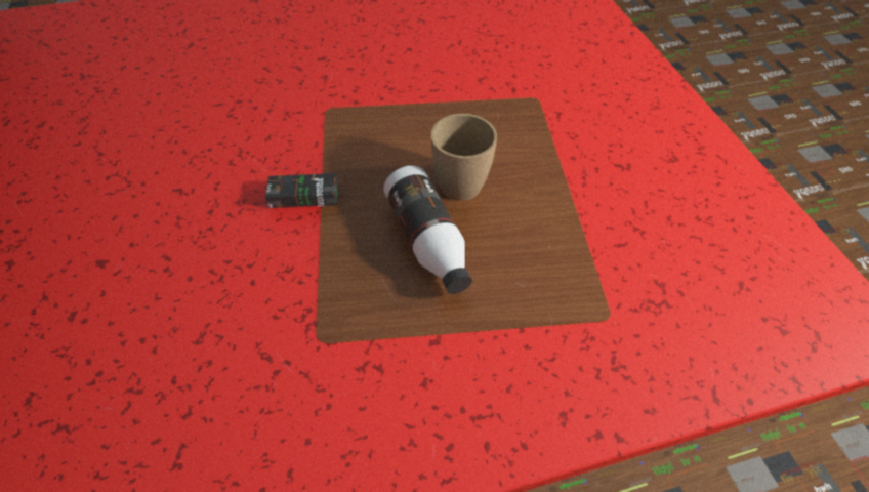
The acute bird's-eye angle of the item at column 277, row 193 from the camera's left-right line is 4 deg.
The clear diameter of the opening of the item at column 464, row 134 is 0.072 m.
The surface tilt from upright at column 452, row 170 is 4 deg.
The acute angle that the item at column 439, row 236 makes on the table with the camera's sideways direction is 67 deg.
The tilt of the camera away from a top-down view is 37 deg.
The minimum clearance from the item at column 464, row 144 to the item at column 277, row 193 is 0.124 m.
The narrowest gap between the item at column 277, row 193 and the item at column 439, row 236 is 0.060 m.
